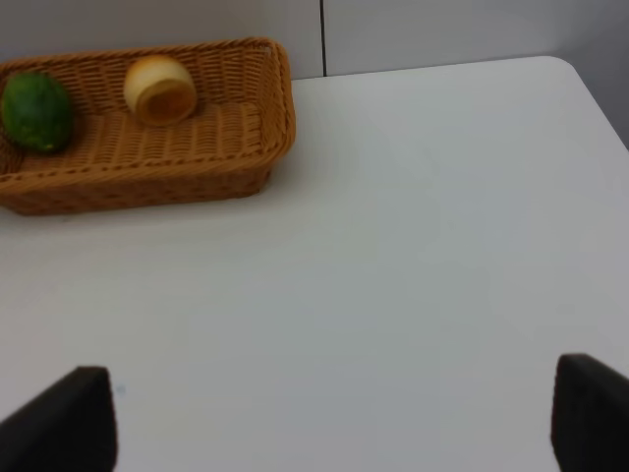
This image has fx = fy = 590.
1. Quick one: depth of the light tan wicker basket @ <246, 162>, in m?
0.49 metres.
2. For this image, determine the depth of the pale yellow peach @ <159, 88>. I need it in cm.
59 centimetres.
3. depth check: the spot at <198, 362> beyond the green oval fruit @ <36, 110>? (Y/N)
N.
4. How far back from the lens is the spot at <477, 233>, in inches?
20 inches.
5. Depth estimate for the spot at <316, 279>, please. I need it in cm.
48 centimetres.
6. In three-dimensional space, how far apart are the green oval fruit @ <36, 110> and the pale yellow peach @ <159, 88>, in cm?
12 centimetres.
